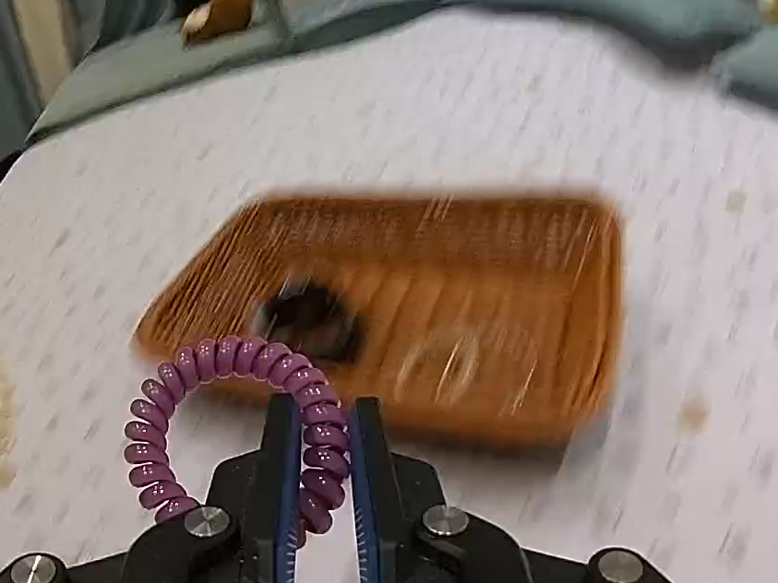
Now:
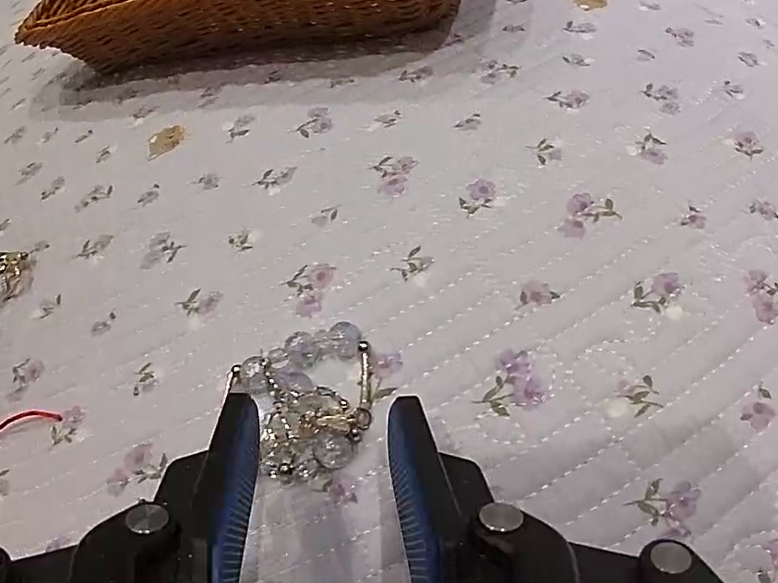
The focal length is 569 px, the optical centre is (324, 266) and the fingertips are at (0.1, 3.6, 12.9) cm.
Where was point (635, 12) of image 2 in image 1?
[731, 427]
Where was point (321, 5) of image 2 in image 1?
[452, 420]
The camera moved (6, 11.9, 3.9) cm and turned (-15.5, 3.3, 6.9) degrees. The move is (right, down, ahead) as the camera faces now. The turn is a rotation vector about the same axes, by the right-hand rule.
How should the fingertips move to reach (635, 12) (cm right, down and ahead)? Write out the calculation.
In image 1: (731, 427)
Lens distortion: too large to triangulate
Estimated depth ≈ 22.8 cm
Right of the camera ≈ 15.3 cm
Down from the camera ≈ -12.4 cm
Offset = (right, down, depth) − fingertips = (15.3, -12.4, 22.8) − (0.1, 3.6, 12.9) = (15.2, -16.0, 9.9) cm
Between the fingers? no
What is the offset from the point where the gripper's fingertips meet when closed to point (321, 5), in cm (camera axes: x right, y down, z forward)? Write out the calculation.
In image 1: (452, 420)
Lens distortion: too large to triangulate
Estimated depth ≈ 24.9 cm
Right of the camera ≈ -0.1 cm
Down from the camera ≈ -12.3 cm
Offset = (right, down, depth) − fingertips = (-0.1, -12.3, 24.9) − (0.1, 3.6, 12.9) = (-0.2, -15.9, 12.0) cm
Between the fingers? no
